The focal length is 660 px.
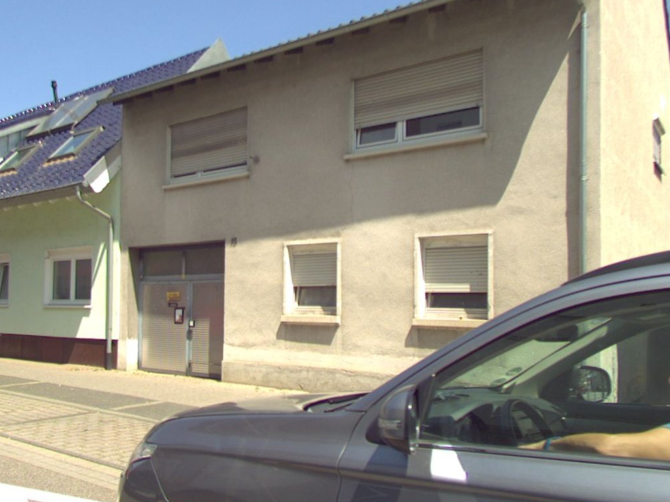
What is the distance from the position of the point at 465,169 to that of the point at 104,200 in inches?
333

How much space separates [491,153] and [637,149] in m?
3.63

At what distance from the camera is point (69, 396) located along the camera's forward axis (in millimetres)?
10557

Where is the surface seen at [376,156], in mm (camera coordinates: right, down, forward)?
(636, -1495, 11126)

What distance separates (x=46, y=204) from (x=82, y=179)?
2768 millimetres

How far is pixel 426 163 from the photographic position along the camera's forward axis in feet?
35.1

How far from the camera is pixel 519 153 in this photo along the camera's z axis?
9969 millimetres

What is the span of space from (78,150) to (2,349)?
5815 mm

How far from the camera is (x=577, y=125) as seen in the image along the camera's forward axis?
378 inches

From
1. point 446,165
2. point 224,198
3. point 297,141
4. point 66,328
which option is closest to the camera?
point 446,165

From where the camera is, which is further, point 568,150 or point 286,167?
point 286,167

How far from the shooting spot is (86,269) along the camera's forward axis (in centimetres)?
1563

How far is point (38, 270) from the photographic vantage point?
1602 centimetres

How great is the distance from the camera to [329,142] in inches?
458

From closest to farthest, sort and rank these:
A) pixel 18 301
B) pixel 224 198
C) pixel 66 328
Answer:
pixel 224 198 → pixel 66 328 → pixel 18 301

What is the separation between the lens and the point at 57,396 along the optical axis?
34.2 feet

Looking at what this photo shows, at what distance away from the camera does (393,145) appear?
11152 mm

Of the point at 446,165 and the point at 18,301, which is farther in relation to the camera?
the point at 18,301

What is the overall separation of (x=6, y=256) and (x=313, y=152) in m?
10.3

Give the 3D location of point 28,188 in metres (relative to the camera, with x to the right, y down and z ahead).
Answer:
(-7.42, -1.50, 15.14)

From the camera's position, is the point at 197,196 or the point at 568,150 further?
the point at 197,196

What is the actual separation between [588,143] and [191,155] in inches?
296

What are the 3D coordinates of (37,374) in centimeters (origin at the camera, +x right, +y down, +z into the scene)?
(-641, 259, 1336)
